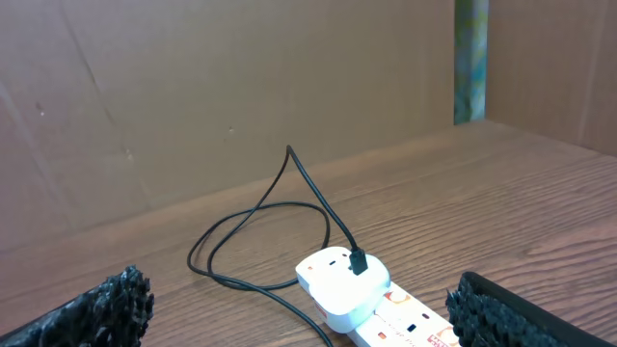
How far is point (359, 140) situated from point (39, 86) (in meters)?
0.58

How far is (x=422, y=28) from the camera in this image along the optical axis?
1.998 feet

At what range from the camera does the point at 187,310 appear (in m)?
0.36

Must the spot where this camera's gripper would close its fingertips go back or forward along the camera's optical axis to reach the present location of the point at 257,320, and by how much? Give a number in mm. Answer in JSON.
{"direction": "forward", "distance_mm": 234}

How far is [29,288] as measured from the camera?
47.0 cm

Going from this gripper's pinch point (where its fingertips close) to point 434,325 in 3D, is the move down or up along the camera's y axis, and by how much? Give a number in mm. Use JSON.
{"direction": "down", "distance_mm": 91}

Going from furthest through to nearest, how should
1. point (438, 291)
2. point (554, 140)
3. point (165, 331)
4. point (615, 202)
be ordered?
point (554, 140) → point (615, 202) → point (165, 331) → point (438, 291)

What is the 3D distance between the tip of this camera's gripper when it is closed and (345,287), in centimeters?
19.4

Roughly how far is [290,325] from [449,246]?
0.672 ft

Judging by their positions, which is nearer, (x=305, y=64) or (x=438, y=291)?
(x=438, y=291)

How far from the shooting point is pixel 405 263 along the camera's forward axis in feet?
1.18

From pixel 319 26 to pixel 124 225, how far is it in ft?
1.73

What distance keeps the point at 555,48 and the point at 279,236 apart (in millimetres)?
532

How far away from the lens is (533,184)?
44.4 cm

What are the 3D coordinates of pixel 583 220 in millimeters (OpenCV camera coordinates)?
(324, 56, 361)

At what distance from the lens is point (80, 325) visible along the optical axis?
0.07 metres

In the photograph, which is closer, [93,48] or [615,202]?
[615,202]

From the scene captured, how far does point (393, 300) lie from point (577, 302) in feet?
0.53

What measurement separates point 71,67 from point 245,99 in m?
0.28

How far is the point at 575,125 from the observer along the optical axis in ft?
1.65

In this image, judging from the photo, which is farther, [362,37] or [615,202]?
[362,37]

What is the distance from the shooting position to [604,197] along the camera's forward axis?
38.9cm

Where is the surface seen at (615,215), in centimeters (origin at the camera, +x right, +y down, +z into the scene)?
(35.7, 5.0, 35.8)

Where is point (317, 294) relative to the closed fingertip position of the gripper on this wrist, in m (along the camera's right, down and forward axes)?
(0.010, 0.072, 0.177)

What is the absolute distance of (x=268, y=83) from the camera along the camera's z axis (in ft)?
1.92

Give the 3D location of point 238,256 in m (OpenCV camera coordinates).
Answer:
(-0.094, 0.118, 0.437)

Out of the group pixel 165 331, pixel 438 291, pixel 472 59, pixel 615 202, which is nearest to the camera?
pixel 438 291
